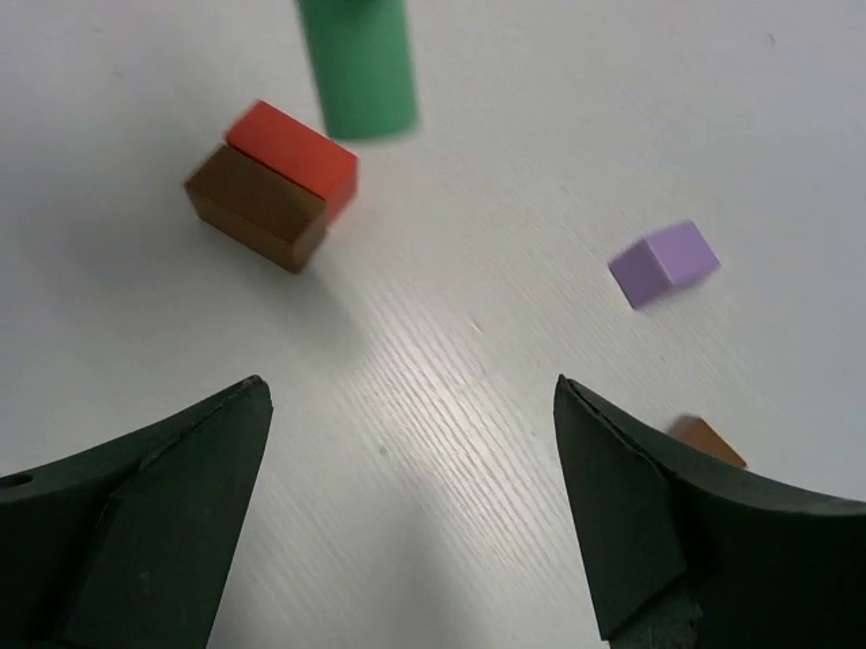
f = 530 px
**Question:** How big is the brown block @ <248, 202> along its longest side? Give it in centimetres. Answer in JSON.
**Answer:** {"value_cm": 6.5}

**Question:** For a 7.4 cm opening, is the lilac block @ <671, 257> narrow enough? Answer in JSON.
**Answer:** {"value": true}

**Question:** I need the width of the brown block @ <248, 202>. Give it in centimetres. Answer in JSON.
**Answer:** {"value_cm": 3.7}

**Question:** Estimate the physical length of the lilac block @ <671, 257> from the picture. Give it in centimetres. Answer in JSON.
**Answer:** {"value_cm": 4.8}

